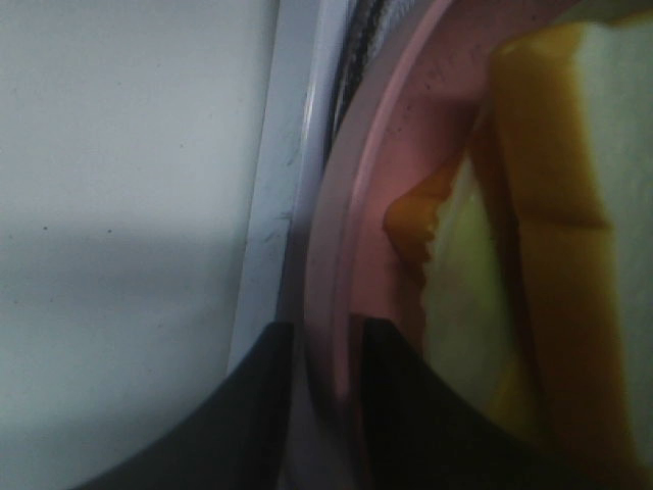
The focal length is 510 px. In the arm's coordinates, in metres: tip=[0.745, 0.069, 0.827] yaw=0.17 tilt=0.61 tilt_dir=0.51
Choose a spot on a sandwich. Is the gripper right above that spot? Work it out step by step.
Sandwich: at (542, 256)
Going straight down, the gripper lands at: (249, 310)
Gap right in the picture ≈ 0.038 m
Gap up in the picture ≈ 0.026 m
Picture right, in the arm's axes = (cos(yaw), sin(yaw)) = (cos(0.17), sin(0.17)) = (0.986, 0.169)
Picture up, in the arm's axes = (-sin(yaw), cos(yaw)) = (-0.169, 0.986)
Move = gap right · picture right + gap up · picture up = 0.038 · (0.986, 0.169) + 0.026 · (-0.169, 0.986) = (0.033, 0.032) m
Target = tip + move = (0.745, 0.069) + (0.033, 0.032) = (0.778, 0.101) m
Length of the move = √(0.033² + 0.032²) = 0.046 m
Lined up (within 0.02 m)? 0.046 ≥ 0.02, so no
